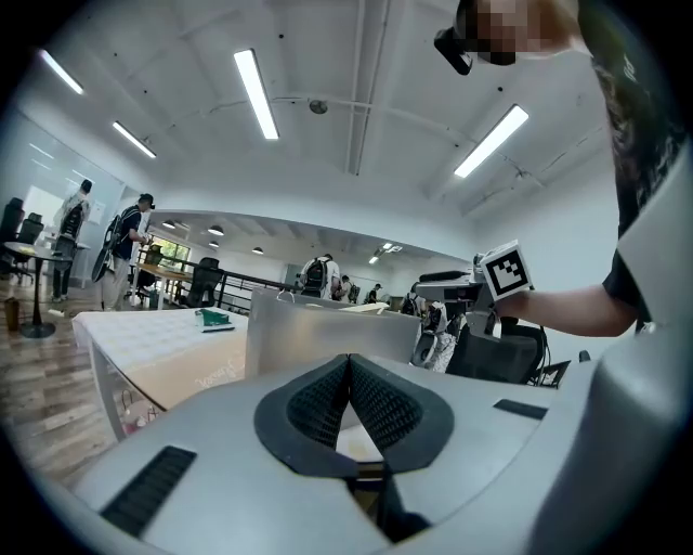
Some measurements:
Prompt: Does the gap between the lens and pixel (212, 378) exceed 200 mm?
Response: Yes.

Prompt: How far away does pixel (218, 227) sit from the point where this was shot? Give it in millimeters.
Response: About 4879 mm from the camera.

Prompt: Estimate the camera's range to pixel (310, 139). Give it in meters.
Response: 2.690 m, roughly.

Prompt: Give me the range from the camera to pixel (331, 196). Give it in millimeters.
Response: Close to 3229 mm.

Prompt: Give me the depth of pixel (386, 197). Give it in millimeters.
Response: The camera is 3285 mm from pixel (386, 197).

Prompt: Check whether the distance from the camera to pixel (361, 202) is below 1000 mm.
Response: No.

